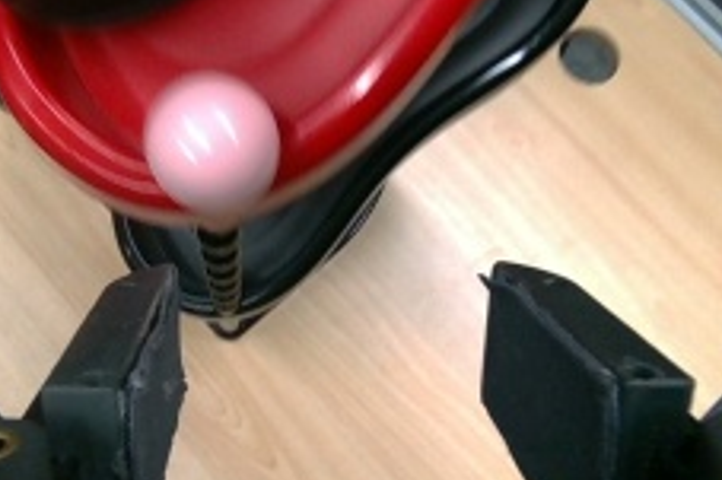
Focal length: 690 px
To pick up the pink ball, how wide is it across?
1.3 inches.
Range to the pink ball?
5.9 inches.
